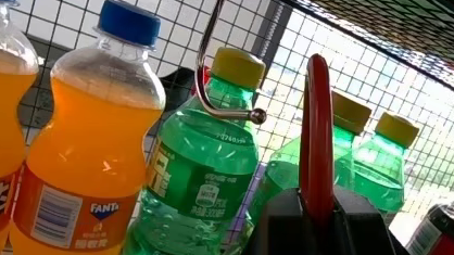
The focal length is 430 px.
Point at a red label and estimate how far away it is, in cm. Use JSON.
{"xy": [60, 218], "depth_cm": 21.7}
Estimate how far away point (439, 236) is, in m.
0.317
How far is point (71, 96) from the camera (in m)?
0.210
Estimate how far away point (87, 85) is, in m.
0.211
